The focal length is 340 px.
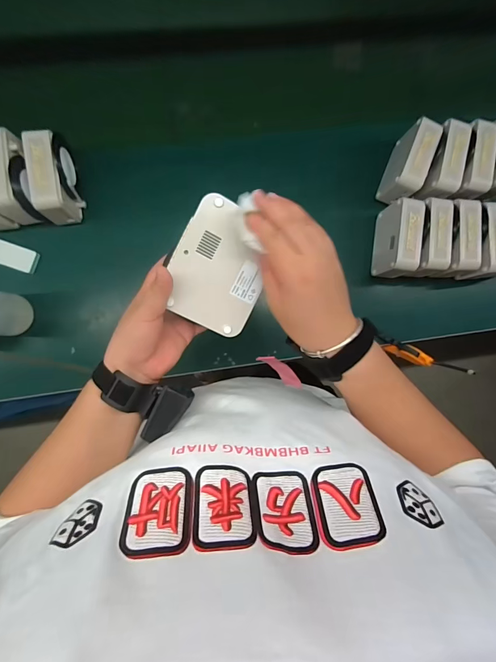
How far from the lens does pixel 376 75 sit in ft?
1.938

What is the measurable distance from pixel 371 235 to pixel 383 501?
558 millimetres

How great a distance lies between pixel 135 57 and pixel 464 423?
5.993 feet

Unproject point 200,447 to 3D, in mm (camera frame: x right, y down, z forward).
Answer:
(-37, 88, 257)

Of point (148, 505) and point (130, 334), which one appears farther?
point (130, 334)

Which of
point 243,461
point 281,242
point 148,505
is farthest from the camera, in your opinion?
point 281,242

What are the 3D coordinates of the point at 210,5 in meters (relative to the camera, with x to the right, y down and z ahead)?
(-0.067, -0.583, 0.604)

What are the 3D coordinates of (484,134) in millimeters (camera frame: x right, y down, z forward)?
(410, -340, 584)

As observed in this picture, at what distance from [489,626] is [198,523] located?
164 millimetres

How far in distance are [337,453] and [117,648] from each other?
174 mm

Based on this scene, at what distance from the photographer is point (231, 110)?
65.5 centimetres

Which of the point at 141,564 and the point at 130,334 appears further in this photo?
the point at 130,334

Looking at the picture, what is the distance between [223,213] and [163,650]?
327 mm

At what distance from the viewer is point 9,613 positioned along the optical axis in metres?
0.171

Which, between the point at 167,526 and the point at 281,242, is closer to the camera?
the point at 167,526

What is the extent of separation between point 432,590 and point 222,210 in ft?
1.091

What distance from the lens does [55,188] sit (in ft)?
1.752

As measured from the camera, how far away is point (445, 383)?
162.1 centimetres

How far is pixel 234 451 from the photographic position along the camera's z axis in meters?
0.258

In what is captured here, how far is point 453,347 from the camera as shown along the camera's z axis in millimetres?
1491

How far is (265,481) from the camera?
0.244 metres

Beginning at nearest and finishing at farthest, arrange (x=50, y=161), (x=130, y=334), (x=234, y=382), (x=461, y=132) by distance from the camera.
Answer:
(x=130, y=334) → (x=234, y=382) → (x=50, y=161) → (x=461, y=132)

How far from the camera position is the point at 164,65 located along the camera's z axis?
23.96 inches
